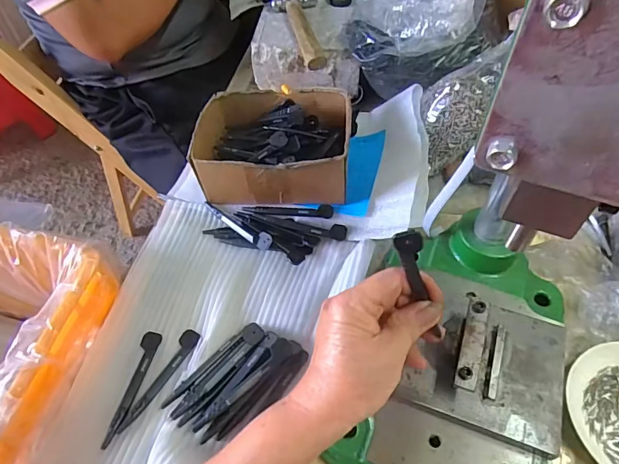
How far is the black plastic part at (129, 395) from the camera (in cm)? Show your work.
Endpoints: (155, 332), (101, 449)
Physical span ≈ 11.0 cm
Apparent span = √((155 − 101)² + (449 − 332)²) = 129 px
Focal length ≈ 430 px
Distance = focal length × physical span ÷ apparent span = 430 × 11.0 ÷ 129 = 36.7 cm
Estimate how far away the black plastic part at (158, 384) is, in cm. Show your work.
Endpoints: (191, 329), (119, 433)
Physical span ≈ 10.9 cm
Apparent span = √((191 − 119)² + (433 − 329)²) = 126 px
Distance = focal length × physical span ÷ apparent span = 430 × 10.9 ÷ 126 = 37.2 cm
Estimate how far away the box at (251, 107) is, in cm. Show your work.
Endpoints: (189, 147), (348, 147)
Physical span ≈ 18.0 cm
Apparent span = 348 − 189 = 159 px
Distance = focal length × physical span ÷ apparent span = 430 × 18.0 ÷ 159 = 48.7 cm
